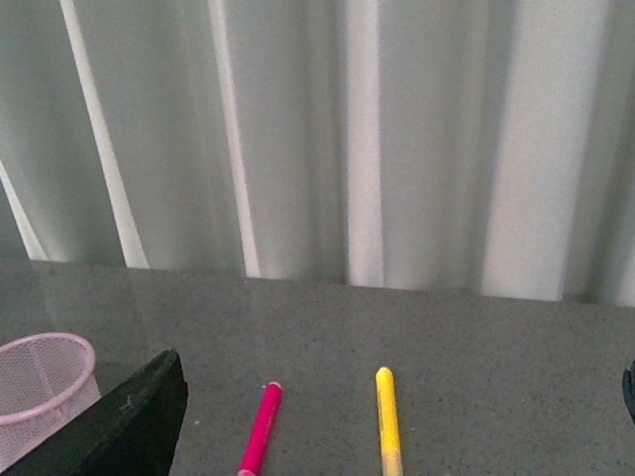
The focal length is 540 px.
Report the horizontal and vertical correction that brings the gripper in line with the pink pen. Measure in centimeters.
left by 8.8, then down by 28.9
